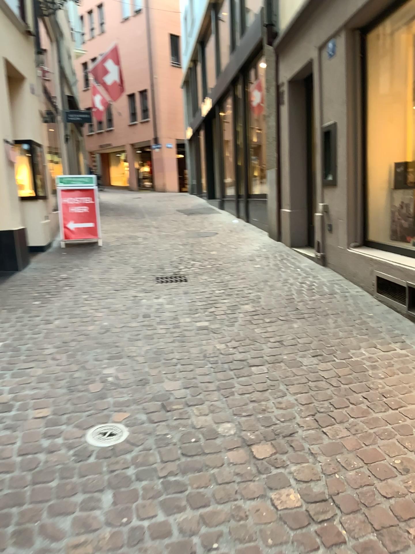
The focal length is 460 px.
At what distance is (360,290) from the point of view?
180 inches

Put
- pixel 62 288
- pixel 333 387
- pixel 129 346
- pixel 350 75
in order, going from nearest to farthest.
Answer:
pixel 333 387 → pixel 129 346 → pixel 350 75 → pixel 62 288

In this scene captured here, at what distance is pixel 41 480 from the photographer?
1.94m

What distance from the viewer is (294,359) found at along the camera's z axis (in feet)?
10.1

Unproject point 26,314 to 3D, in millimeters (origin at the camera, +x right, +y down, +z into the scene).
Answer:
(-1632, 387, 4176)

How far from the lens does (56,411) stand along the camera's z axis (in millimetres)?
2498

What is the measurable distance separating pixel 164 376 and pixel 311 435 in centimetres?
104

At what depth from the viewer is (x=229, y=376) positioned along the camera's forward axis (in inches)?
114

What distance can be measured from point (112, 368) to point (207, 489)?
133cm

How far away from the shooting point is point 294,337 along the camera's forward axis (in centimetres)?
345

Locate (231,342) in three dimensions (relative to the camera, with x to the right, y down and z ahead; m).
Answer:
(0.18, 0.53, 3.44)

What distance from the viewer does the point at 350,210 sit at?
4707mm

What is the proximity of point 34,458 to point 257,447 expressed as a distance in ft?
3.33

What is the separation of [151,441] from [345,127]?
3.64 meters

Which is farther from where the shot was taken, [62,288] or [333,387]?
[62,288]

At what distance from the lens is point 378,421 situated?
229 cm

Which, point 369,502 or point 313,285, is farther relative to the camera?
point 313,285

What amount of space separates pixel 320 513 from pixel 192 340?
6.15 ft

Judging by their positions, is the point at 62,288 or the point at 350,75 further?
the point at 62,288

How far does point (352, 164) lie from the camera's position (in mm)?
4617

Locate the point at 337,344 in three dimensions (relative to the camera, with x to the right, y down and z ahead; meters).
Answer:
(0.92, 0.52, 3.27)

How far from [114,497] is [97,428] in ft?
1.77

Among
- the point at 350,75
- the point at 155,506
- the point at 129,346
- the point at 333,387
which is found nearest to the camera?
the point at 155,506
